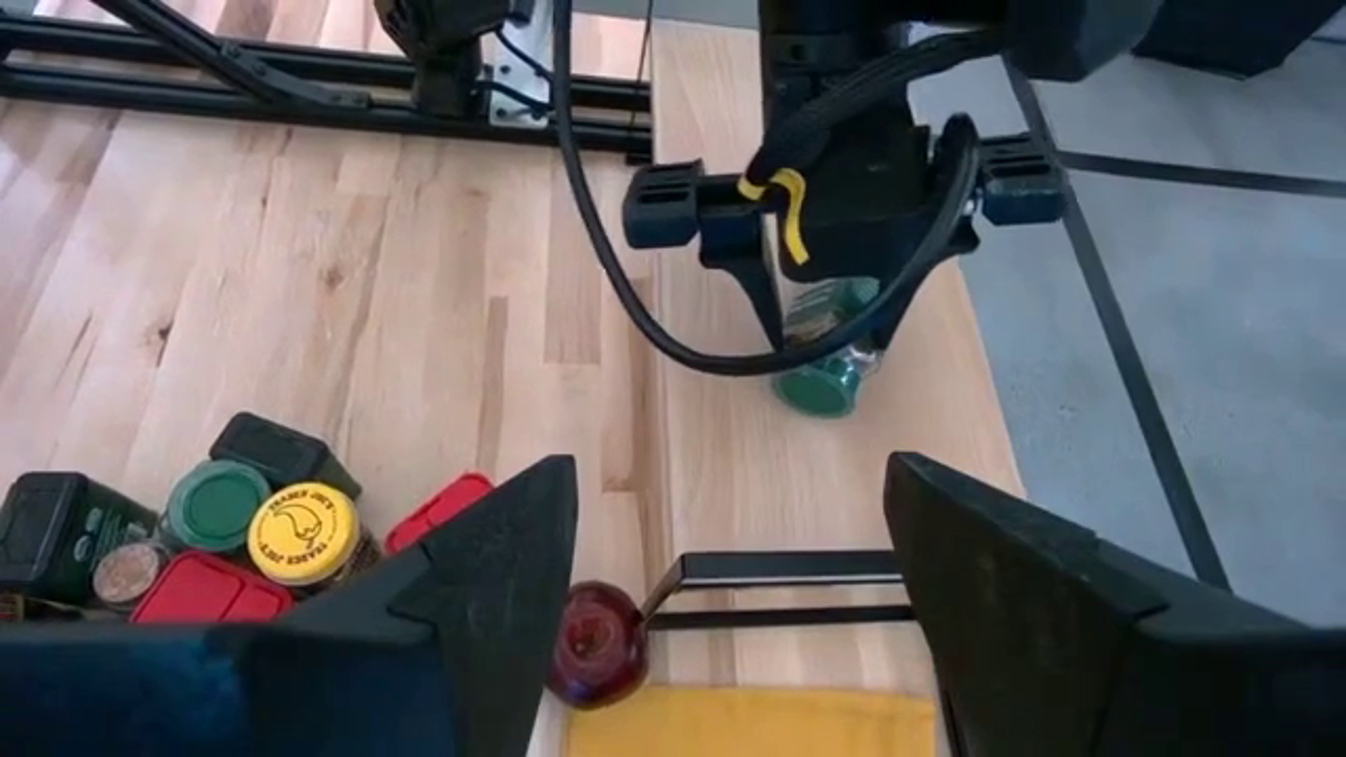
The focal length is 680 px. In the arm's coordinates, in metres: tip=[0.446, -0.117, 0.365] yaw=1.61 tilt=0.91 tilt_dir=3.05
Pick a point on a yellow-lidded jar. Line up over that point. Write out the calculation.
Yellow-lidded jar: at (310, 543)
Going straight down, the gripper lands at: (602, 697)
Offset right in the image ≈ -0.151 m
Offset up in the image ≈ 0.061 m
Image right, in the arm's axes = (cos(yaw), sin(yaw)) = (cos(1.61), sin(1.61)) = (-0.039, 0.999)
Image up, in the arm's axes = (-sin(yaw), cos(yaw)) = (-0.999, -0.039)
Move = offset right * image right + offset up * image up = -0.151 * (-0.039, 0.999) + 0.061 * (-0.999, -0.039) = (-0.055, -0.153) m
Target = tip + move = (0.446, -0.117) + (-0.055, -0.153) = (0.391, -0.270) m
Length of the move = sqrt((-0.055)^2 + (-0.153)^2) = 0.163 m
Already lined up (within 0.02 m)? 0.163 >= 0.02, so no
